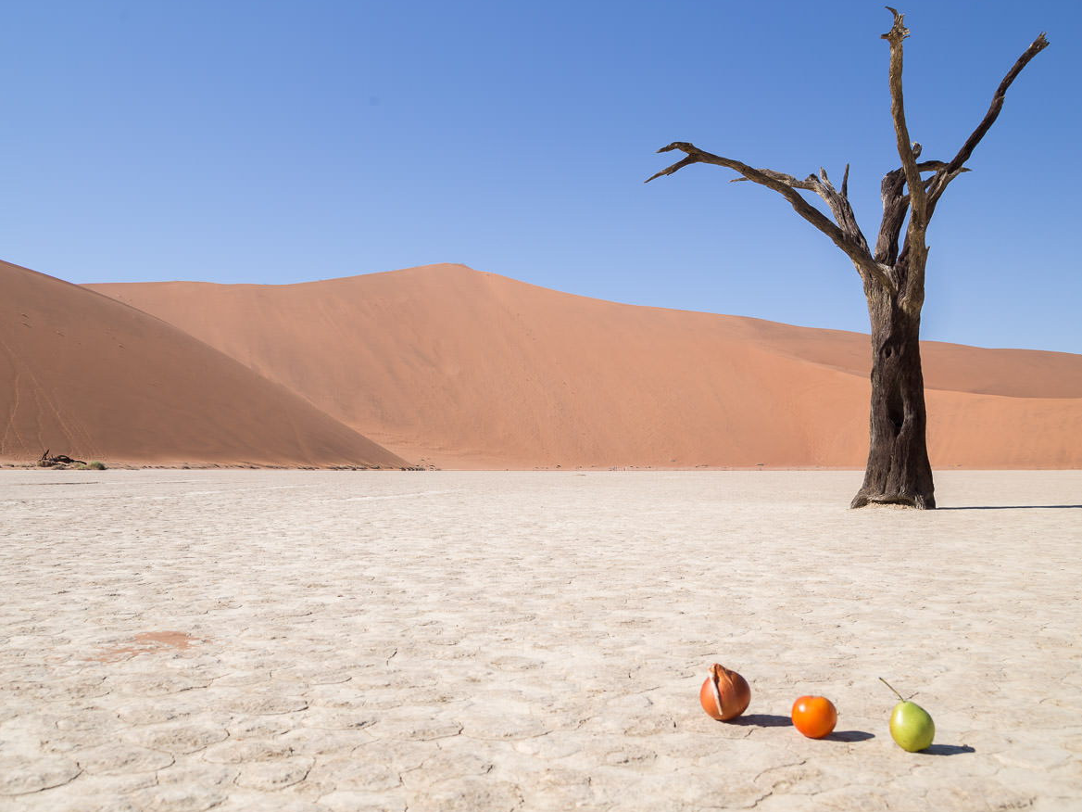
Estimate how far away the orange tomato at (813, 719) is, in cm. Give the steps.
Edge pixels: (791, 716), (837, 716)
True size ≈ 16.2 cm
Apparent size = 837 - 791 = 46 px
Focal length ≈ 880 px
Distance from the camera = focal length · true size / apparent size = 880 · 16.2 / 46 = 309.9 cm
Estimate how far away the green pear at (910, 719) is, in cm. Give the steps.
Edge pixels: (879, 677), (927, 748)
True size ≈ 28.3 cm
Apparent size = √((927 - 879)² + (748 - 677)²) = 86 px
Distance from the camera = focal length · true size / apparent size = 880 · 28.3 / 86 = 289.6 cm
